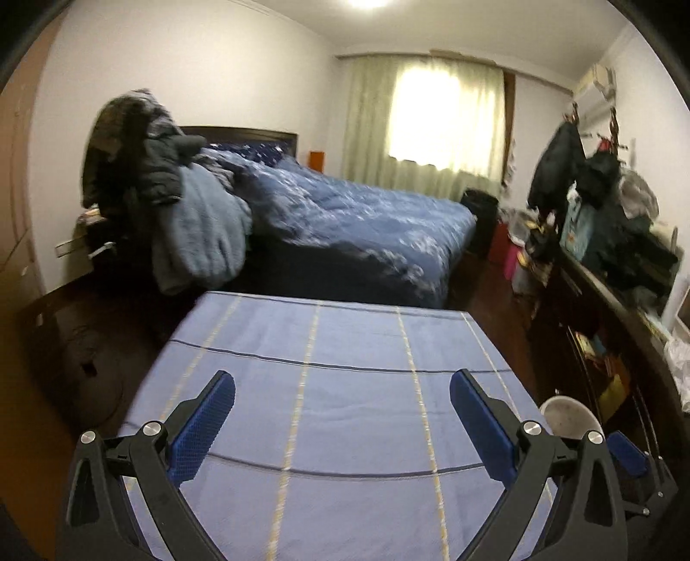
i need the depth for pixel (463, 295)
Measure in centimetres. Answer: Roughly 185.4 centimetres
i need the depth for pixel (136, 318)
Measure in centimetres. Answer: Roughly 113.7 centimetres
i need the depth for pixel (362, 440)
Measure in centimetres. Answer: Roughly 26.7 centimetres
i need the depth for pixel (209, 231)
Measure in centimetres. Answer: Roughly 63.9 centimetres
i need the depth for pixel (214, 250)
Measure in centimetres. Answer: Roughly 65.3 centimetres
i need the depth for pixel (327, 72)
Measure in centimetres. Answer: Roughly 267.0 centimetres
